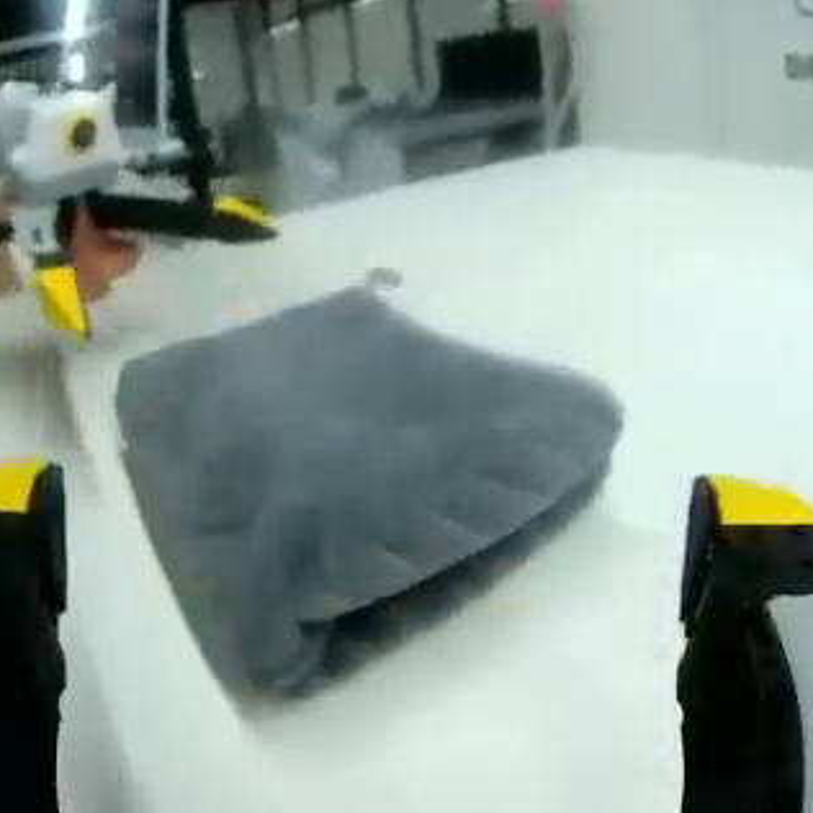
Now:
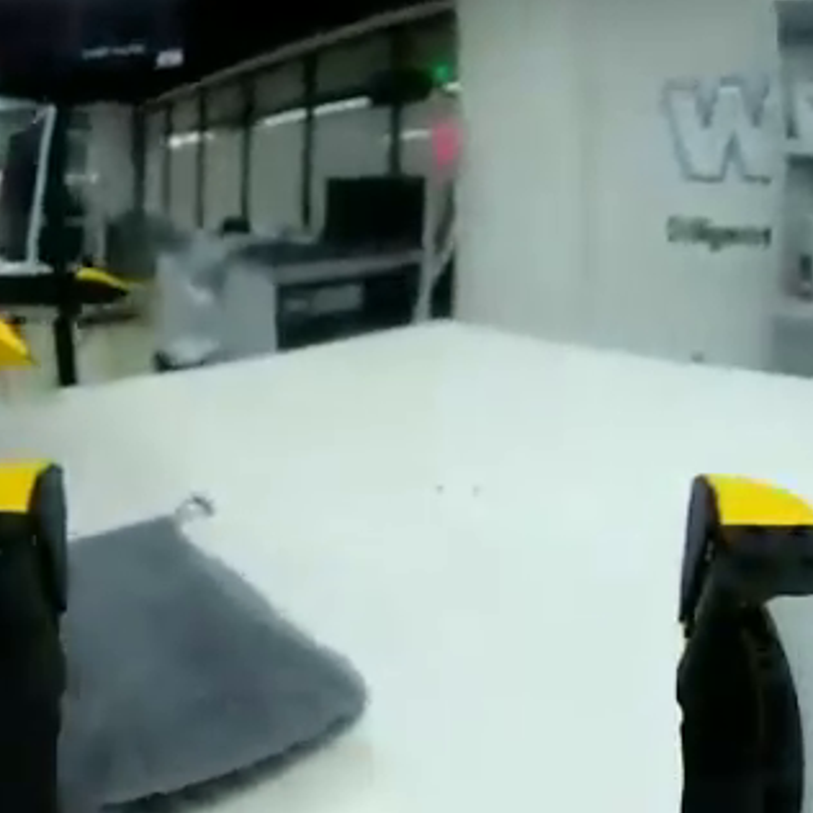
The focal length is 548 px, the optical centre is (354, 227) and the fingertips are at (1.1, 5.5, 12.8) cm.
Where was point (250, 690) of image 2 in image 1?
[483, 434]
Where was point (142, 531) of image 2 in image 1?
[329, 302]
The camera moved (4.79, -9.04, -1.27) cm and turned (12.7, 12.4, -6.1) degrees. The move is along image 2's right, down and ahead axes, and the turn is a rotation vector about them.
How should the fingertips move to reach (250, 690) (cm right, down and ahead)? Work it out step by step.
Same point in image 1: (483, 434)
Lens distortion: too large to triangulate
Depth ≈ 16.9 cm
Right of the camera ≈ -4.5 cm
Down from the camera ≈ 20.0 cm
From the fingertips = (right, down, depth) − fingertips = (-4.5, 20.0, 16.9) − (1.1, 5.5, 12.8) = (-5.6, 14.5, 4.1) cm
Between the fingers? no
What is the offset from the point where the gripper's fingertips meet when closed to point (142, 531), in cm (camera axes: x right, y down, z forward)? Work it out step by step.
Same point in image 1: (329, 302)
Lens distortion: too large to triangulate
Depth ≈ 28.5 cm
Right of the camera ≈ -13.3 cm
Down from the camera ≈ 19.0 cm
From the fingertips = (right, down, depth) − fingertips = (-13.3, 19.0, 28.5) − (1.1, 5.5, 12.8) = (-14.4, 13.5, 15.7) cm
Between the fingers? no
